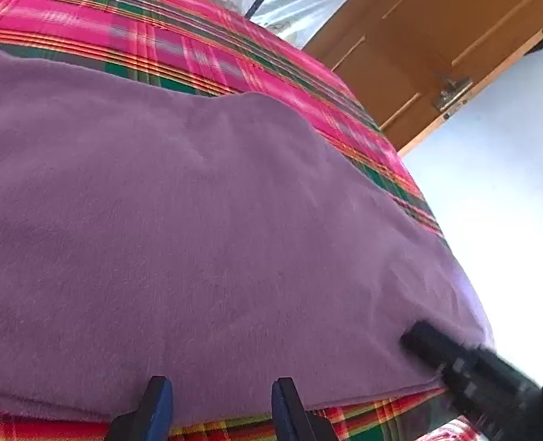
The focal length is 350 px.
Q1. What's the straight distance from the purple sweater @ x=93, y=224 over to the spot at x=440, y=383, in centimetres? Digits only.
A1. 28.1

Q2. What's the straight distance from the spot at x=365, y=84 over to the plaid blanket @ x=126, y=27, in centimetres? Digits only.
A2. 132.6

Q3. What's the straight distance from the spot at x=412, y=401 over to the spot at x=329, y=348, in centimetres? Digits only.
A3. 9.7

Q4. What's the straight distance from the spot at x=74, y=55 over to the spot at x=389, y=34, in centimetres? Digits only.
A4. 152.9

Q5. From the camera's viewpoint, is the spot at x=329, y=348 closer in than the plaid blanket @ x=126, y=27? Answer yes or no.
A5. Yes.

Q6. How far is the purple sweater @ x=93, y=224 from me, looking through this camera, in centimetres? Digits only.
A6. 13.3

